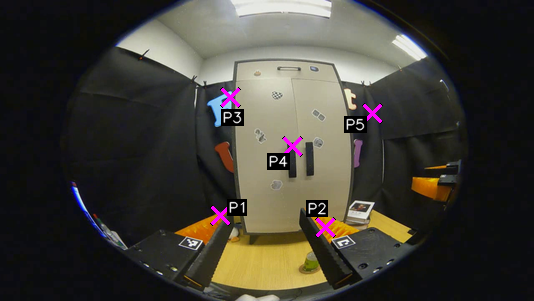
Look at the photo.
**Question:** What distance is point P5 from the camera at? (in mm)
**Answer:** 987

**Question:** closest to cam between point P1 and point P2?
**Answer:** point P2

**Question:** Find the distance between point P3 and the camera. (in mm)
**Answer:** 1073

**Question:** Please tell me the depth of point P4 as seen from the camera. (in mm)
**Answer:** 491

